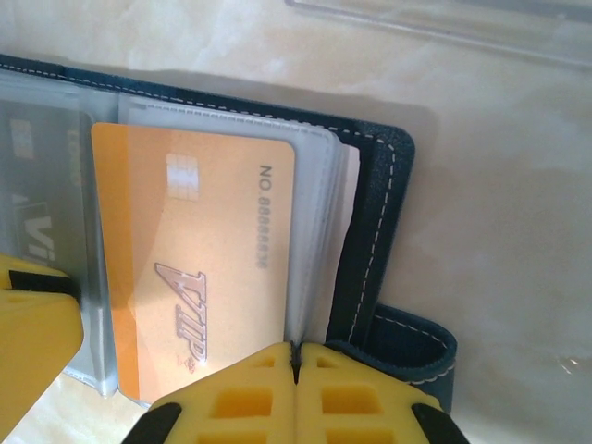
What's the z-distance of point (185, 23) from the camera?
3.5 in

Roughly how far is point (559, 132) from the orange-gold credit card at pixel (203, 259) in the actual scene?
3.2 in

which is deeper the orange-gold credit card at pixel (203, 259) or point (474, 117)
The orange-gold credit card at pixel (203, 259)

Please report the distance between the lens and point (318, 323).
3.5 in

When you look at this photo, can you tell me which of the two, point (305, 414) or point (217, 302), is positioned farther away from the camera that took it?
Point (217, 302)

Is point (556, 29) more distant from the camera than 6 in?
No

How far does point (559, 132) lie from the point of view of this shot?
2.6 in

